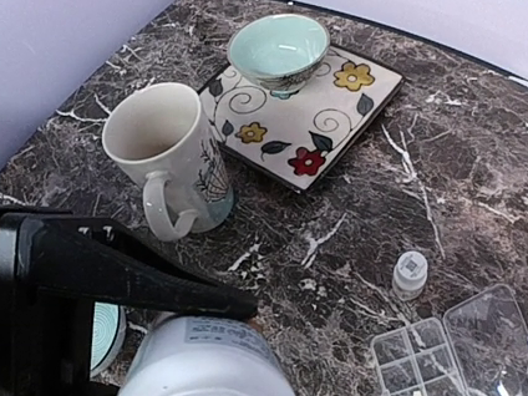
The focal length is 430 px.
Tell me the distance from the camera to the small white-capped bottle at column 407, row 272. I need it in cm. Digits only. 31.4
Give me the width of the white mug at column 169, row 153, please. I need it in cm. Digits only. 8.1
which one closer to camera, the box at column 461, row 384 or the patterned square plate at column 343, row 102? box
Which one is deeper in the image, the white mug at column 169, row 153 or the pale green bowl at column 279, row 49? pale green bowl
